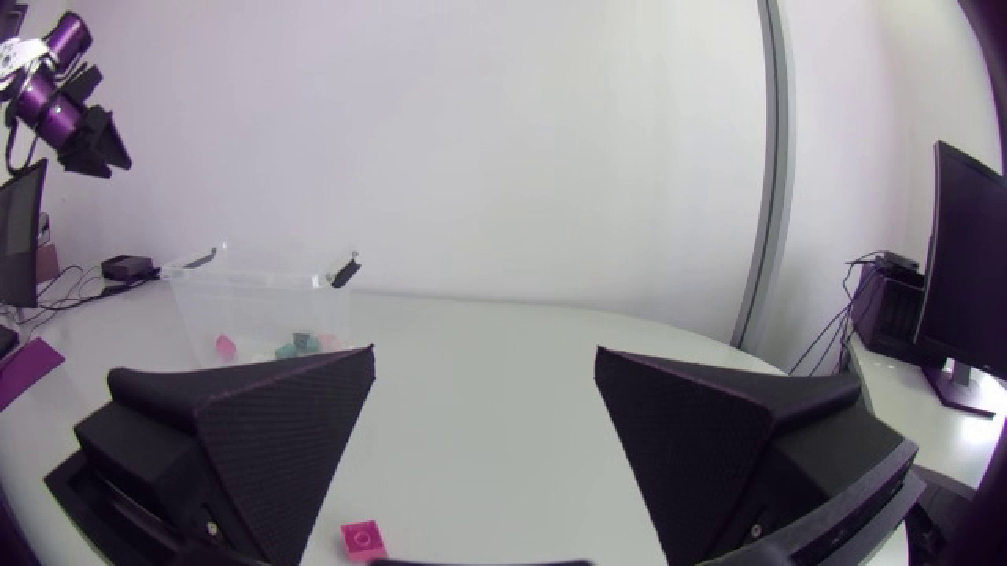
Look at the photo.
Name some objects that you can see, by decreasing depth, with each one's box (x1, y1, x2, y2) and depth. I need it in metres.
pink plastic block: [216, 335, 236, 362], 0.414 m
clear plastic bin: [160, 242, 349, 368], 0.375 m
pink plastic block: [340, 520, 387, 561], 0.212 m

